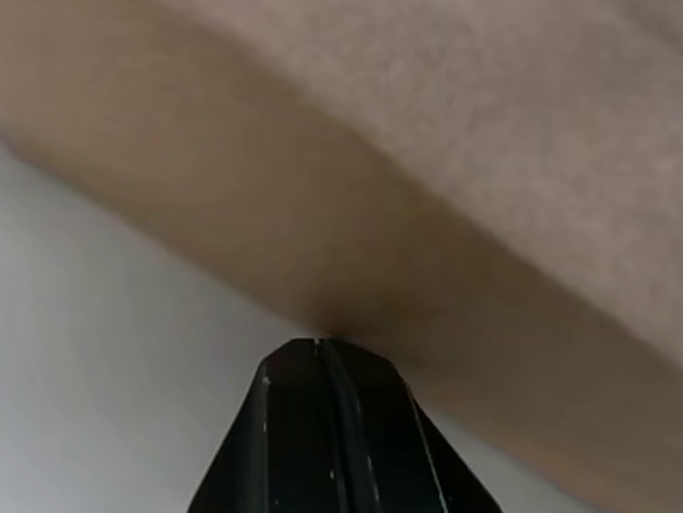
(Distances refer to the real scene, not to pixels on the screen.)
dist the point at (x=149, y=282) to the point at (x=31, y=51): 4.2 centimeters.
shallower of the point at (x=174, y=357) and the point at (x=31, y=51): The point at (x=31, y=51).
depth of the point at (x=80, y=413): 9.1 centimeters.
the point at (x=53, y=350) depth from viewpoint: 9.2 centimeters.
